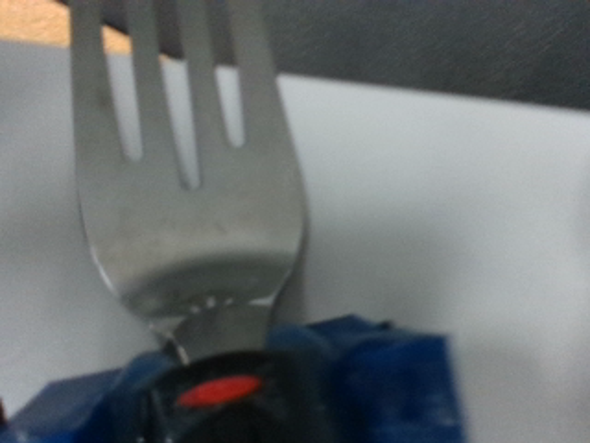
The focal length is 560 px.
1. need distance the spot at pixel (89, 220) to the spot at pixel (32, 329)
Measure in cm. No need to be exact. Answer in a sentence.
The distance separating the spot at pixel (89, 220) and the spot at pixel (32, 329) is roughly 2 cm.
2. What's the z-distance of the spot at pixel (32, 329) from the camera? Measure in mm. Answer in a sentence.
From the lens, the spot at pixel (32, 329) is about 101 mm away.
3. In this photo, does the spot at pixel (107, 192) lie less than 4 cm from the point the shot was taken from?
no
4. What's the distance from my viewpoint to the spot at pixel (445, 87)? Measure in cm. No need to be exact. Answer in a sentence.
Seen from the camera, the spot at pixel (445, 87) lies at a depth of 32 cm.
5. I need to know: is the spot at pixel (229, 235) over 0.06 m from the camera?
yes
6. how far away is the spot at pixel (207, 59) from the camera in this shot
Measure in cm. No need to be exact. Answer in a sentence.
The distance from the camera to the spot at pixel (207, 59) is 12 cm.
